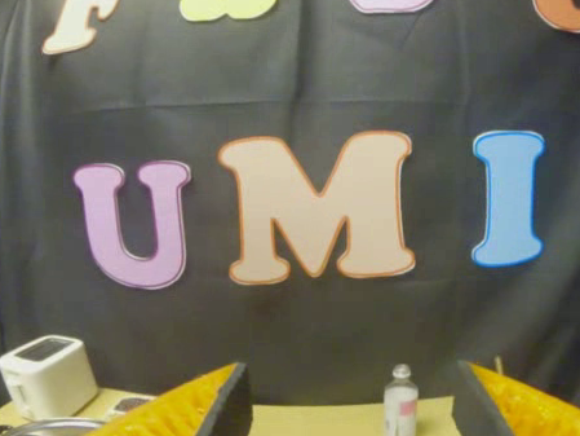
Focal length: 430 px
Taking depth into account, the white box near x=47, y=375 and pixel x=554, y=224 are 109.2 cm apart.
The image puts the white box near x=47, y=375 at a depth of 63.8 cm.
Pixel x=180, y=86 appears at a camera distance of 80.7 cm.
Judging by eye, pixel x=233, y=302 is 83.2 cm from the camera.
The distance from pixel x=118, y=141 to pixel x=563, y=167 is 96.8 cm.
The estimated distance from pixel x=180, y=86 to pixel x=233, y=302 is 51.3 cm.
